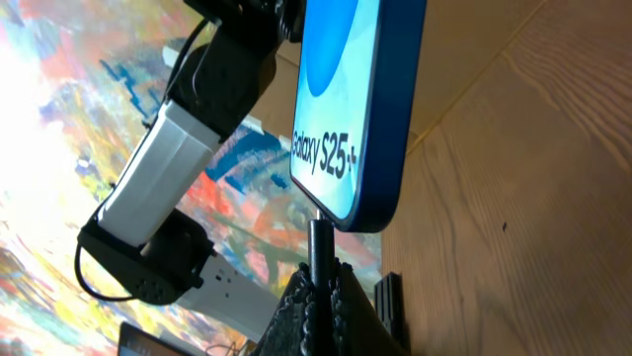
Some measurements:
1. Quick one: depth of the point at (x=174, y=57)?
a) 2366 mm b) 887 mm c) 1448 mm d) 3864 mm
b
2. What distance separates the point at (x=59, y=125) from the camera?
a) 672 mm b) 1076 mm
b
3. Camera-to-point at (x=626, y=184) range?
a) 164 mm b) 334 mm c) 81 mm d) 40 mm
b
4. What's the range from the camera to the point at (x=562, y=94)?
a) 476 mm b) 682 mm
a
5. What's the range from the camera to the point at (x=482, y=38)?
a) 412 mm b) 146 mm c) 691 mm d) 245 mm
c
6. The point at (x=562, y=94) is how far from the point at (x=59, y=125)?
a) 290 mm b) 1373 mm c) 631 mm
b
